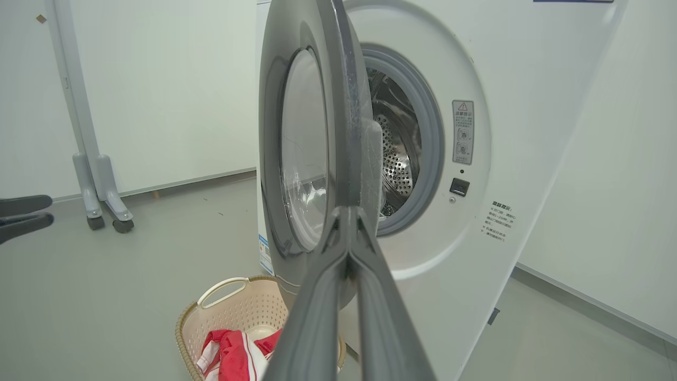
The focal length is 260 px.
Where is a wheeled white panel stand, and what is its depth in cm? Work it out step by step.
Position in the image: (123, 224)
Edge pixels: (101, 154), (126, 232)
Apparent size = sqrt((126 - 101)^2 + (232 - 154)^2) = 82 px
Physical size ≈ 27.5 cm
Depth = focal length * physical size / apparent size = 260 * 27.5 / 82 = 87.2 cm
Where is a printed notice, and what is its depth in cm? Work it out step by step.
Position in the image: (499, 220)
Edge pixels: (491, 238), (507, 205)
Apparent size = sqrt((507 - 491)^2 + (238 - 205)^2) = 37 px
Physical size ≈ 4.3 cm
Depth = focal length * physical size / apparent size = 260 * 4.3 / 37 = 30.2 cm
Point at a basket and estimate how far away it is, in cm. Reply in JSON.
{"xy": [250, 311], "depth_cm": 58.3}
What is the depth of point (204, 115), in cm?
104.6
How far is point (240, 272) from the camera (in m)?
0.787
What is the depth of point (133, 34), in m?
0.807
